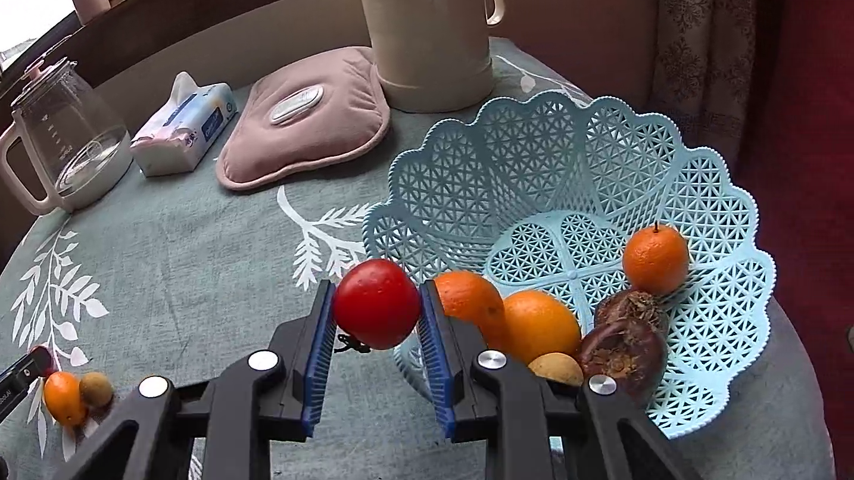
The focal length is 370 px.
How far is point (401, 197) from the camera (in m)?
0.198
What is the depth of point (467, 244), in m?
0.210
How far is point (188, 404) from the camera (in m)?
0.064
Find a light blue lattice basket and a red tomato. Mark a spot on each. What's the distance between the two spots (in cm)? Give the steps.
Light blue lattice basket: at (532, 195), depth ~ 22.3 cm
Red tomato: at (376, 305), depth ~ 10.3 cm
Gap in the image plane ~ 10.7 cm
Depth gap = 22.3 - 10.3 = 12.0 cm
Straight-line distance = sqrt(gap in the image plane**2 + depth gap**2) = sqrt(10.7**2 + 12.0**2) = 16.1 cm
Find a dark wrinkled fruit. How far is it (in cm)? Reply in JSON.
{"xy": [631, 303], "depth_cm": 13.5}
